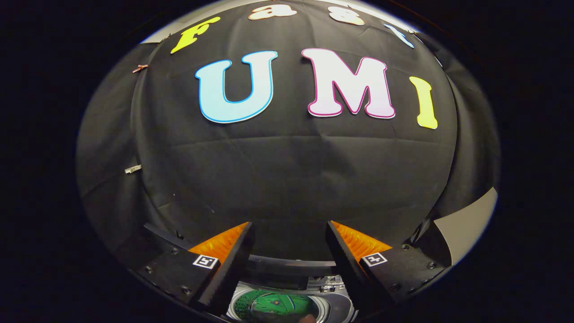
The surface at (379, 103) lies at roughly 426 millimeters from the camera.
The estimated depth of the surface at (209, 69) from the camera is 373 millimeters.
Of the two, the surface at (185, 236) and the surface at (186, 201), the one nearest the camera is the surface at (186, 201).
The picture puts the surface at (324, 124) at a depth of 462 millimeters.
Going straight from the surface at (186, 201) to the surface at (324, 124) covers 727 millimeters.
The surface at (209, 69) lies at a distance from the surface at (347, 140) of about 615 millimeters.
